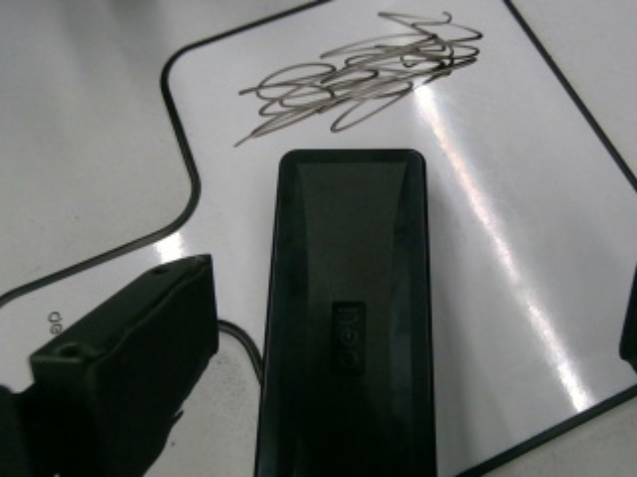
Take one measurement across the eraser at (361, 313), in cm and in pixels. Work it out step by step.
True size: about 4.8 cm
Opposite edges: (267, 313), (428, 313)
Size in the image = 428 - 267 = 161 px
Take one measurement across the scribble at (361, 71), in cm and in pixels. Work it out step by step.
True size: about 10.2 cm
Opposite edges: (256, 127), (453, 23)
Size in the image = sqrt((453 - 256)^2 + (127 - 23)^2) = 223 px
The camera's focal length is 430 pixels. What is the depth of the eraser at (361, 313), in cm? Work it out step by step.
Distance = focal length * true size / size in the image = 430 * 4.8 / 161 = 12.8 cm
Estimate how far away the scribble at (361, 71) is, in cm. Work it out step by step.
Distance = focal length * true size / size in the image = 430 * 10.2 / 223 = 19.7 cm
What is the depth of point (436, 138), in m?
0.179
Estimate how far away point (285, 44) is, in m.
0.197
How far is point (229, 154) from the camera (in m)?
0.179
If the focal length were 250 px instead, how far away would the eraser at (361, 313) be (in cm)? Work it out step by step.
Distance = focal length * true size / size in the image = 250 * 4.8 / 161 = 7.5 cm
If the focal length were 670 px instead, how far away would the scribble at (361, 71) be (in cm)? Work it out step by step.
Distance = focal length * true size / size in the image = 670 * 10.2 / 223 = 30.6 cm
